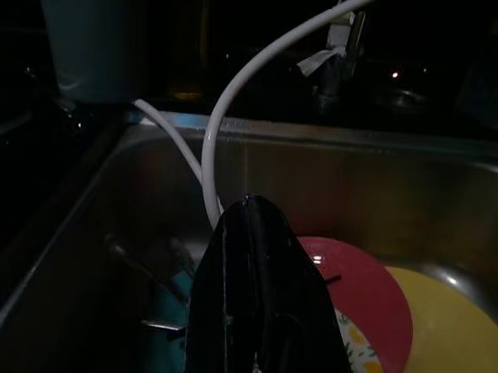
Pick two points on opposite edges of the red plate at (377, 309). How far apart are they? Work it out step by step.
True size ≈ 16.0 cm
Edge pixels: (322, 237), (409, 351)
Apparent size = √((409 - 322)² + (351 - 237)²) = 143 px
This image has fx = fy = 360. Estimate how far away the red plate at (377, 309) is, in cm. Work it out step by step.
Depth = focal length × true size / apparent size = 360 × 16.0 / 143 = 40.3 cm
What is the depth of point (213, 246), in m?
0.085
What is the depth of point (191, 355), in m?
0.065
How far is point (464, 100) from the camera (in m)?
0.472
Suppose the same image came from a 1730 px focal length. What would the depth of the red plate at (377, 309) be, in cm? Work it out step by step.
Depth = focal length × true size / apparent size = 1730 × 16.0 / 143 = 193.6 cm
